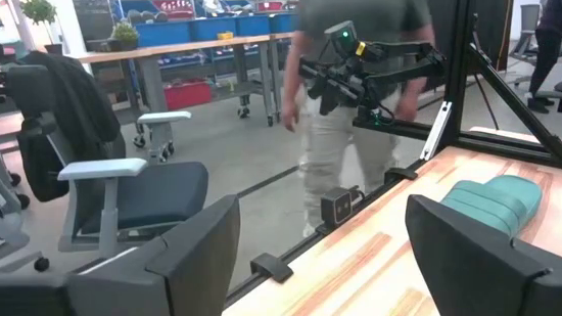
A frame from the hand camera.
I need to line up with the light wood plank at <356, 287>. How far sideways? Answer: right 2.7 inches
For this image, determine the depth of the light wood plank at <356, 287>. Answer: 16.3 inches
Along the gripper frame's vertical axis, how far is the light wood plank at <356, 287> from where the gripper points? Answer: down 9.9 inches
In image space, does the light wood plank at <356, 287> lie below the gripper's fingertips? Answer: yes
